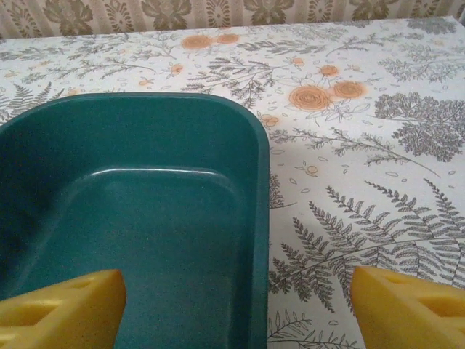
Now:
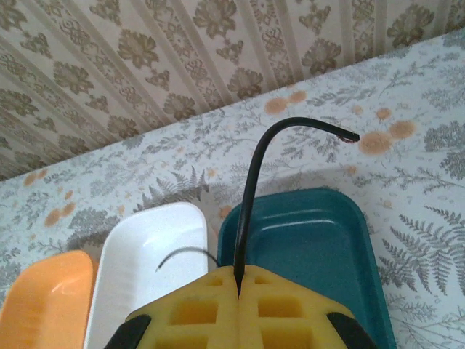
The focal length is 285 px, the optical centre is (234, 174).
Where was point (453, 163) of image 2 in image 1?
[410, 135]
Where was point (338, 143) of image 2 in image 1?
[262, 90]
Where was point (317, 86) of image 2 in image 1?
[256, 34]
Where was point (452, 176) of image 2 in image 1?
[407, 150]
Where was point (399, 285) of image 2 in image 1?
[304, 296]
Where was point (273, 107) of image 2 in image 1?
[193, 43]
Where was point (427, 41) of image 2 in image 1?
[390, 20]
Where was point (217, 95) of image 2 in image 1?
[126, 15]
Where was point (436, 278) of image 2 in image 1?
hidden
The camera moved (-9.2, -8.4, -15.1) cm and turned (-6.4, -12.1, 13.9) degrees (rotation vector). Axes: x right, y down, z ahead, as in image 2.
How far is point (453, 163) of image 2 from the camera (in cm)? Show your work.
In image 1: (410, 135)
Lens distortion: small
Corrected for the turn = (410, 135) rotated by (6.4, 12.1, -13.9) degrees = (492, 33)
Disparity in y = 33 - 163 = -130 px
Pixels from centre = 33 - 174 = -141 px
Depth = (focal length * move down - pixels from centre * move ahead) / disparity = (285 * (-8.4) - (-141) * (-15.1)) / (-130) = (-2394 - 2129.1) / (-130) = -4523.1 / (-130) = 34.8 cm
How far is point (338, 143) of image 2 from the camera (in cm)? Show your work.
In image 1: (262, 90)
Lens distortion: small
Corrected for the turn = (262, 90) rotated by (6.4, 12.1, -13.9) degrees = (300, 38)
Disparity in y = 38 - 143 = -105 px
Pixels from centre = 38 - 174 = -136 px
Depth = (focal length * move down - pixels from centre * move ahead) / disparity = (285 * (-8.4) - (-136) * (-15.1)) / (-105) = (-2394 - 2053.6) / (-105) = -4447.6 / (-105) = 42.4 cm
